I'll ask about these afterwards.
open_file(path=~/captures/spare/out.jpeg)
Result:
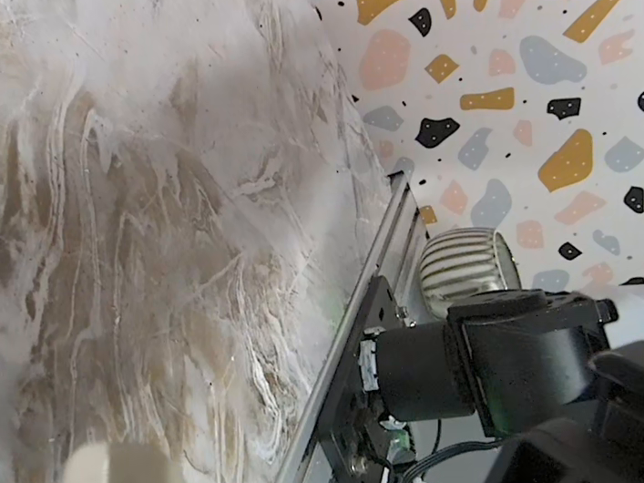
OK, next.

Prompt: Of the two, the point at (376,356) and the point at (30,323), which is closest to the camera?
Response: The point at (30,323)

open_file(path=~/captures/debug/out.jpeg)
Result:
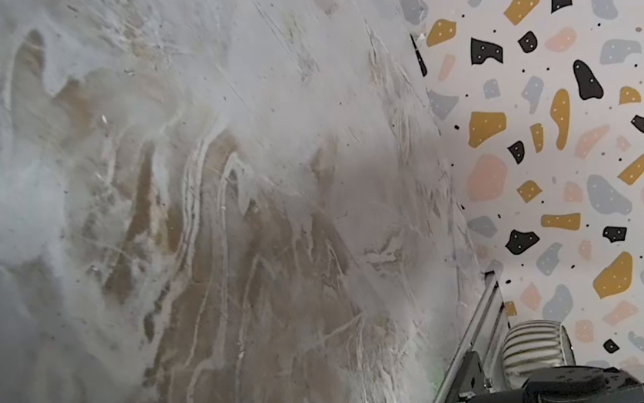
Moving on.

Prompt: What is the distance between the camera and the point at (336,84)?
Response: ~40.9 centimeters

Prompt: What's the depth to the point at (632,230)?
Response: ~62.5 centimeters

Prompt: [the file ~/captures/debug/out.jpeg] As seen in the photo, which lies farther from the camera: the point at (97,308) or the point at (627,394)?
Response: The point at (627,394)

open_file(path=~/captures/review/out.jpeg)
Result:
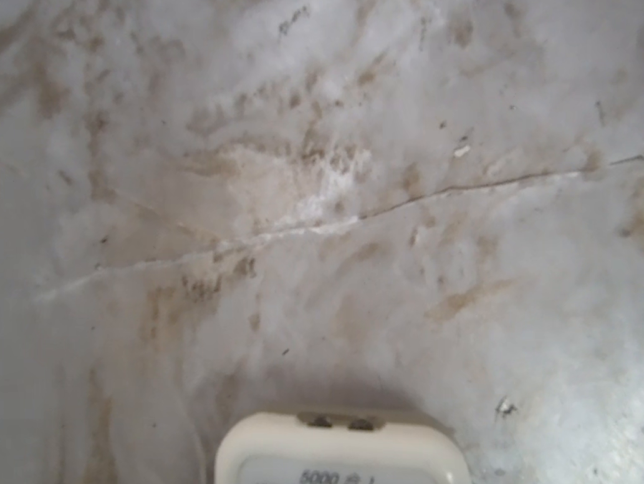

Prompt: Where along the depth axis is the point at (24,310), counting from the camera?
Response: ~11.4 centimeters

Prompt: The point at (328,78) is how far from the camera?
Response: ~9.9 centimeters

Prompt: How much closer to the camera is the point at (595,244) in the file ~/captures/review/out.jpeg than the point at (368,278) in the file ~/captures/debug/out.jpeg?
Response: 27.4 centimeters

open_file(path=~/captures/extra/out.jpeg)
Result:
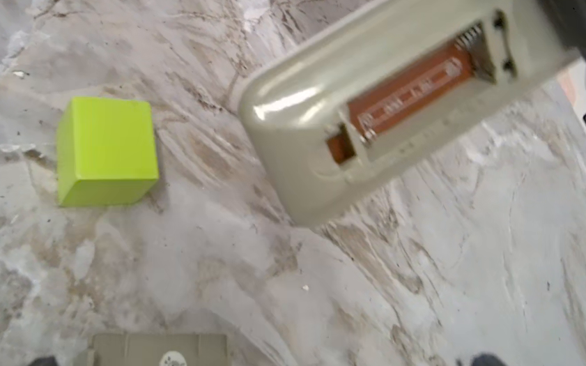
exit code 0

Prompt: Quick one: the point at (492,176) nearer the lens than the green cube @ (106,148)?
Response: No

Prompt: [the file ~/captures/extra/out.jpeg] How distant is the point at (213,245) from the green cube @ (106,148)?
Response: ~6.8 centimeters

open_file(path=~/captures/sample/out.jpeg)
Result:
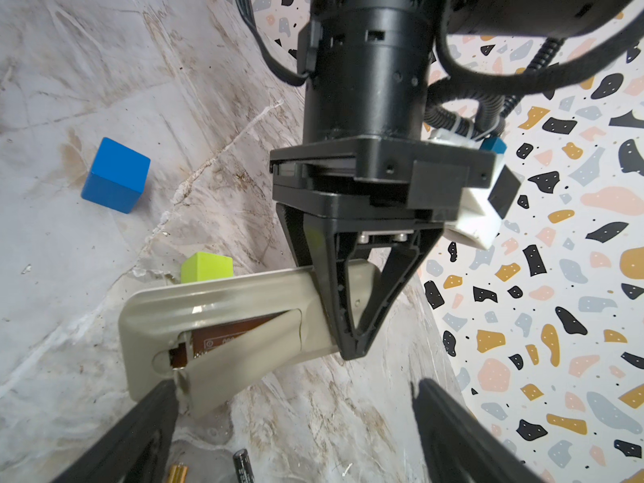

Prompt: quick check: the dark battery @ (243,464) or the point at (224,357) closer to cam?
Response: The point at (224,357)

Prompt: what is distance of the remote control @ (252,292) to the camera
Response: ~12.4 centimeters

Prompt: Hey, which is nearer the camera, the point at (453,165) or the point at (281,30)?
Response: The point at (453,165)

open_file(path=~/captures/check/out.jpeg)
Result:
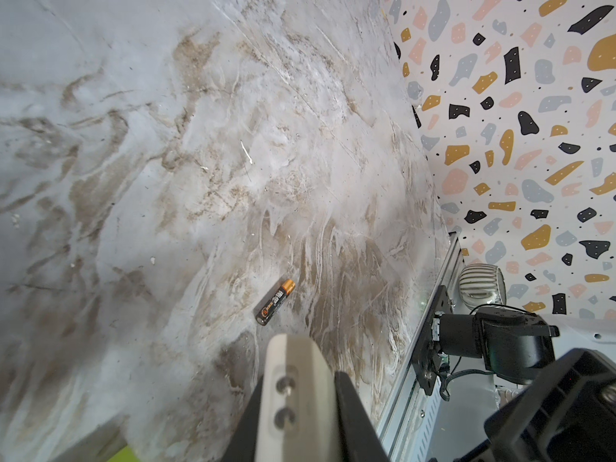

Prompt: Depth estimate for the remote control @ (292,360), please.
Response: ~7.4 centimeters

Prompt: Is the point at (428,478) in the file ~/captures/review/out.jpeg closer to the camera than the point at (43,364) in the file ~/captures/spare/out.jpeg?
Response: Yes

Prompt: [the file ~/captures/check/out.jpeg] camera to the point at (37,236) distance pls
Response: ~11.9 centimeters

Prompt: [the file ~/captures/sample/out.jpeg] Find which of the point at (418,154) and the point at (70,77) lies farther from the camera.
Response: The point at (70,77)

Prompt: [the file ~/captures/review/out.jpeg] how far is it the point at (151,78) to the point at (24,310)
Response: ~6.6 centimeters

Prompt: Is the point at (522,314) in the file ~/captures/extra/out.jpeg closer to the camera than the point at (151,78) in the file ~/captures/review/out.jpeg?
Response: No

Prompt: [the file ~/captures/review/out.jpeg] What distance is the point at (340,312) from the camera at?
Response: ~9.7 centimeters

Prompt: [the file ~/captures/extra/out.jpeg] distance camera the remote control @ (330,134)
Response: ~13.0 centimeters

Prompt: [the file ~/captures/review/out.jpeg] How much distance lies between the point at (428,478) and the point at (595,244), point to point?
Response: ~5.8 centimeters

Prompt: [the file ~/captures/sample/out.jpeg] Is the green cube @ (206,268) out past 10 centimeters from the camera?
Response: Yes

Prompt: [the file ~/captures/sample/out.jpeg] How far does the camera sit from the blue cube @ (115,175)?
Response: ~16.1 centimeters

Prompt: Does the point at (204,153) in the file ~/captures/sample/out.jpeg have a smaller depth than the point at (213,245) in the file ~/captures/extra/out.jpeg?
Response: No

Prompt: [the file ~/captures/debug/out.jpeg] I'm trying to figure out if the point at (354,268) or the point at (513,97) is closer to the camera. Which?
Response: The point at (354,268)

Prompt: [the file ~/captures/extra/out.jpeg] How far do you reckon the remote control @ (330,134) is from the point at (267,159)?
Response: ~1.9 centimeters

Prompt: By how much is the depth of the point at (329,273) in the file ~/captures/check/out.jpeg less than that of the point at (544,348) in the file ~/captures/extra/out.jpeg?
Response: 6.4 centimeters

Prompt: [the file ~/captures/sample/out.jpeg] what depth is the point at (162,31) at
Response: ~28.3 centimeters

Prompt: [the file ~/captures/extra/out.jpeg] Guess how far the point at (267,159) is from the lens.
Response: ~13.3 centimeters

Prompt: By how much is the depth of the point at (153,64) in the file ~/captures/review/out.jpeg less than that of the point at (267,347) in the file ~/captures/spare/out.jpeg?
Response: 26.9 centimeters

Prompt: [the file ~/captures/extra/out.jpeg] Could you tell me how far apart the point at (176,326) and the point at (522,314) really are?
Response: ~24.6 centimeters

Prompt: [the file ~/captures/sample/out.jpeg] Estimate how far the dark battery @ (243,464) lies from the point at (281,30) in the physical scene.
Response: ~67.7 centimeters

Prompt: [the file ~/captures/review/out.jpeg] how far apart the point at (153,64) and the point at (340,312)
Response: ~7.1 centimeters

